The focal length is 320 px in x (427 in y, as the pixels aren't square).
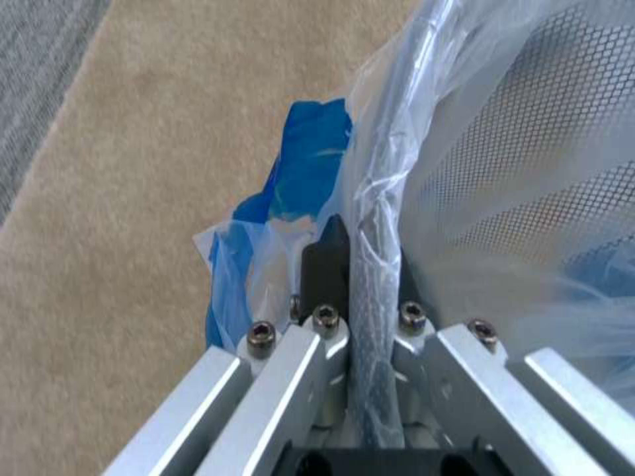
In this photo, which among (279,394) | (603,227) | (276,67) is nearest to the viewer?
(279,394)

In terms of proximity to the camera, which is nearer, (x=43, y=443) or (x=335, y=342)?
(x=335, y=342)

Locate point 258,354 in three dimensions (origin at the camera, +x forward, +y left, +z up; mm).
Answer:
(96, 17, -26)

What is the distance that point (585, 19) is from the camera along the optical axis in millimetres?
153

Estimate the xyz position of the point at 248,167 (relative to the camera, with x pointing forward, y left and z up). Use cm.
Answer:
(46.4, 9.9, 7.7)

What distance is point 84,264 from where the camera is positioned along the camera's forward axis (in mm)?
365

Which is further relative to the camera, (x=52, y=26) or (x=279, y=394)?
(x=52, y=26)

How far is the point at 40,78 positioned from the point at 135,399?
333mm

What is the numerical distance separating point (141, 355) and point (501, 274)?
1.192 ft

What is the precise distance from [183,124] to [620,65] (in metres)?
0.45

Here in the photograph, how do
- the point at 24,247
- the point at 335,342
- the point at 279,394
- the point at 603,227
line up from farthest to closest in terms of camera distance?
the point at 24,247 > the point at 603,227 > the point at 335,342 > the point at 279,394

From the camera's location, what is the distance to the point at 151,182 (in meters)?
0.42

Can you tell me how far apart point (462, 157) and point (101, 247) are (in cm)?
39.0

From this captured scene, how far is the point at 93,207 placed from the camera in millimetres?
385

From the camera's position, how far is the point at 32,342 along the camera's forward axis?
33.0 centimetres

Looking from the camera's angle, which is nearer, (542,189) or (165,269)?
(542,189)

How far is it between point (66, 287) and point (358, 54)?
1.733 feet

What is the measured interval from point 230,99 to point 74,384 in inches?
13.28

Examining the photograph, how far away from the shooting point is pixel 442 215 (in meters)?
0.22

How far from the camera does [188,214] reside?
42.0 cm

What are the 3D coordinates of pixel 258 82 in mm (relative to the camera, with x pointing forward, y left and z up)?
(511, 94, 187)

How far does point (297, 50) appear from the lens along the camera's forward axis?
1.822ft

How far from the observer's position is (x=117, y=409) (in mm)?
337
